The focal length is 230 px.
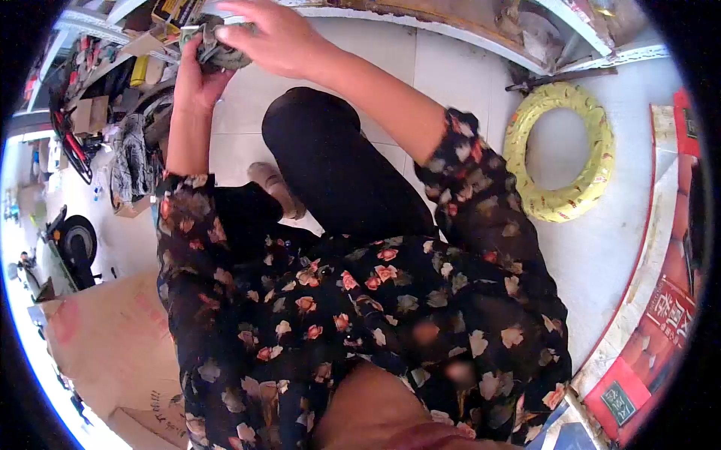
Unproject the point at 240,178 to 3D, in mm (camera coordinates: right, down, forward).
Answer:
(-442, -153, 826)

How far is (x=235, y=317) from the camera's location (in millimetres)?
227

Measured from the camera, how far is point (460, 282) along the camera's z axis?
0.584 feet

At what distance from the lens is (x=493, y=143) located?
2.371 ft

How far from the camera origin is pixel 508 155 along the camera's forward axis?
66.8cm

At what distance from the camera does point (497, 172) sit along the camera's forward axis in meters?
0.223

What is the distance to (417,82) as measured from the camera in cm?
67.8

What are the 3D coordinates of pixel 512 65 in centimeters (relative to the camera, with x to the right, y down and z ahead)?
(67.0, -64.0, 63.7)

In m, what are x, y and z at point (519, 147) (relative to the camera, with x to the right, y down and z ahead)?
(0.588, -0.247, 0.635)

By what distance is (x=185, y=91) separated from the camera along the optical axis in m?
0.206

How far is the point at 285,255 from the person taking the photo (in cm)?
41.3

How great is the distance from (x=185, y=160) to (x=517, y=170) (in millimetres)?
871

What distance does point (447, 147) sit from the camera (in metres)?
0.217
